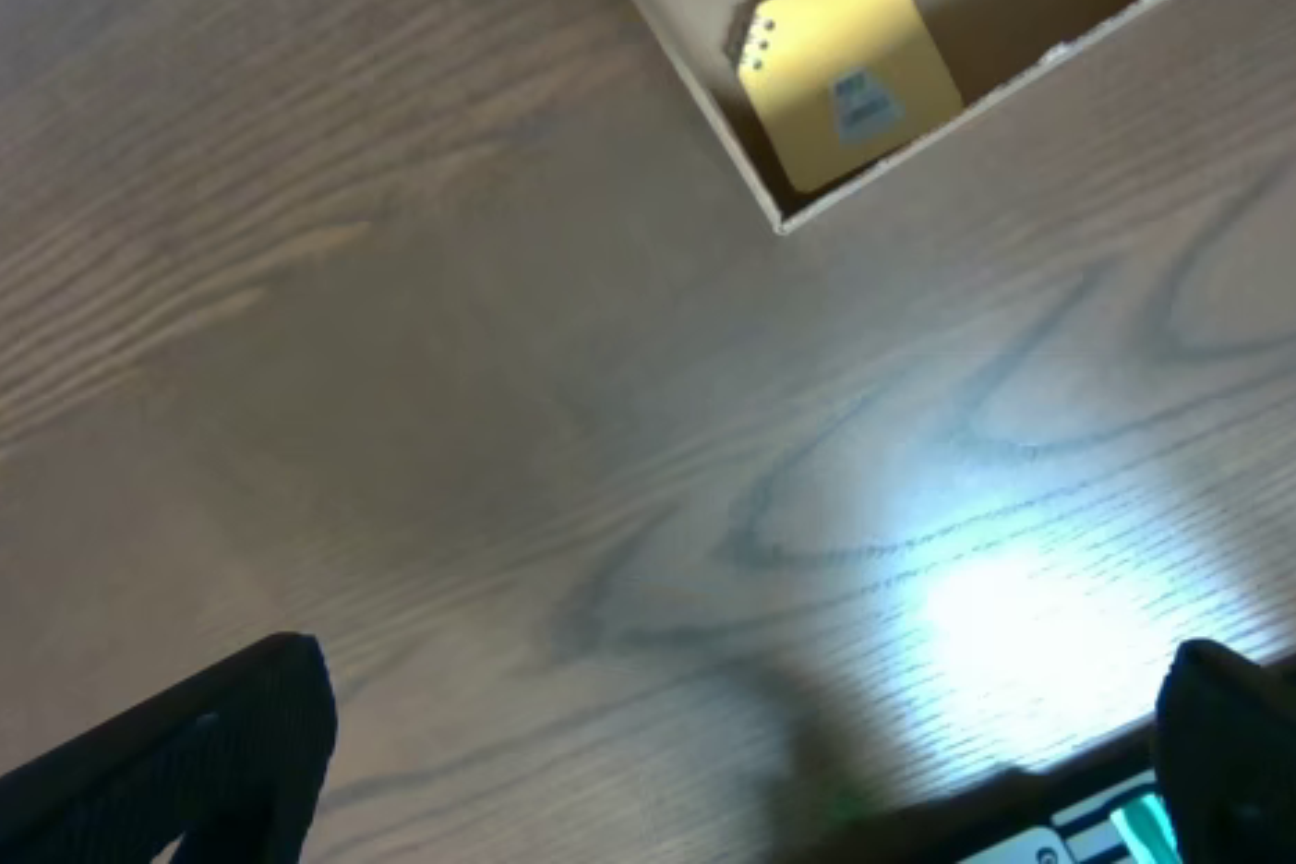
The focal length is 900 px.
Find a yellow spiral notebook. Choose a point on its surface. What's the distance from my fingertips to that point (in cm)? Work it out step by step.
Where the fingertips would meet: pixel (726, 685), depth ≈ 9.5 cm
Yellow spiral notebook: pixel (848, 84), depth ≈ 38.2 cm
Ahead = object depth - fingertip depth = 38.2 - 9.5 = 28.7 cm
Right of the fingertips ≈ 4.9 cm
Down from the fingertips ≈ -15.4 cm
Distance = √(ahead² + right² + down²) = √(28.7² + 4.9² + (-15.4)²) = 32.9 cm
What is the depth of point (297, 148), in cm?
41.7
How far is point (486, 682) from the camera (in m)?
0.442
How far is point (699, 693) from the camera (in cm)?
43.3
